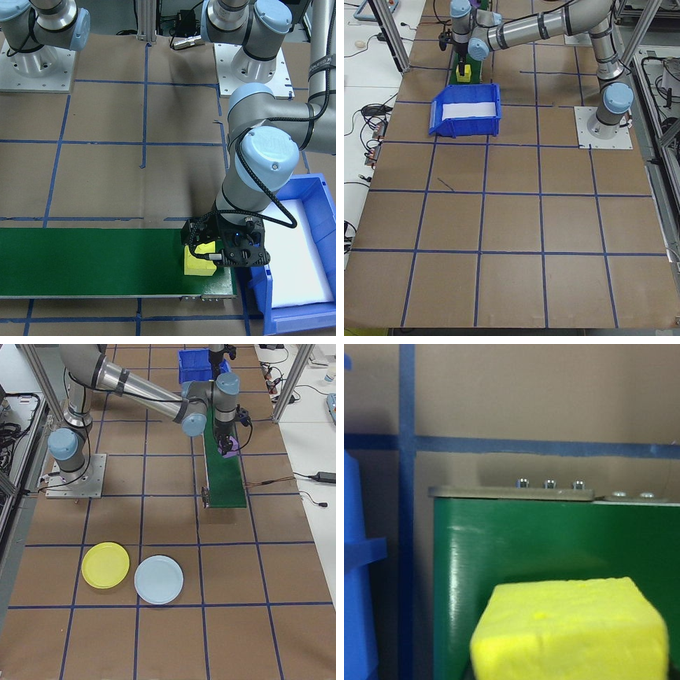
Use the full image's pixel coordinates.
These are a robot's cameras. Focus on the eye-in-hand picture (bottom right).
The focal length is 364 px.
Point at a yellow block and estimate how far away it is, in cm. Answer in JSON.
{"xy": [571, 651], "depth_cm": 12.2}
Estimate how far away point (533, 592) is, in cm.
15.8
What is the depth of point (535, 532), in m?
0.179
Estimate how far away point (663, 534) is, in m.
0.183
